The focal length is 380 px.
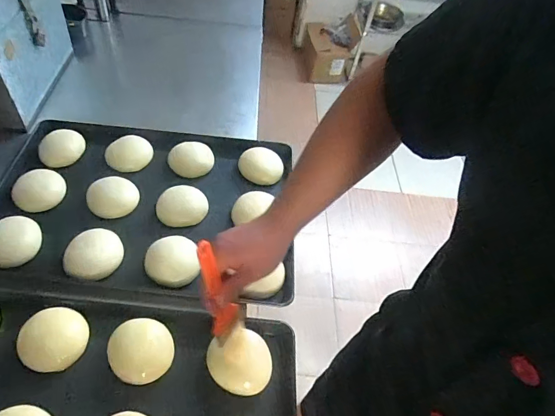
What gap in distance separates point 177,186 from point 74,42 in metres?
0.64

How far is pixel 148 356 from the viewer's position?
1.875ft

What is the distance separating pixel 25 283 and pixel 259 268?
0.42m

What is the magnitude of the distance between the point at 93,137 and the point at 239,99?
0.46 m

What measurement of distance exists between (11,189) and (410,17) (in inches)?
85.88

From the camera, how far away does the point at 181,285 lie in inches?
25.94

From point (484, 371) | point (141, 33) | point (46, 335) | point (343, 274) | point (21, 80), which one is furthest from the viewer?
point (343, 274)

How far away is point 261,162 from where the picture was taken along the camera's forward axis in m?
0.84

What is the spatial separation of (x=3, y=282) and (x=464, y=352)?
0.66m

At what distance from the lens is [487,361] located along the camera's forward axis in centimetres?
29.5

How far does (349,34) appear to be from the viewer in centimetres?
222.0

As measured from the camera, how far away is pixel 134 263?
2.184 ft

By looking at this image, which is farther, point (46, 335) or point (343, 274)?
point (343, 274)

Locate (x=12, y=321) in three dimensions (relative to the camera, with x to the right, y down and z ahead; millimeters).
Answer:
(-433, 186, 579)

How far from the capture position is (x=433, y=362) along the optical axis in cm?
35.3

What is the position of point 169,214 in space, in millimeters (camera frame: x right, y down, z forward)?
(-213, 13, 730)

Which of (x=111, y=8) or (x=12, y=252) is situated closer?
(x=12, y=252)

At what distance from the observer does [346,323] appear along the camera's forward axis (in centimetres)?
152.0

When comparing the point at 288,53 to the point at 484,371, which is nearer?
the point at 484,371

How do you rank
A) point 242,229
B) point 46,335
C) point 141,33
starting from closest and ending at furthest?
point 242,229 → point 46,335 → point 141,33

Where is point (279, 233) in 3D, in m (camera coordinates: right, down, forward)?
(0.000, 0.032, 0.492)

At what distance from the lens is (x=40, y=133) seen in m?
0.78

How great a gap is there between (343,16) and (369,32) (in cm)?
26.1
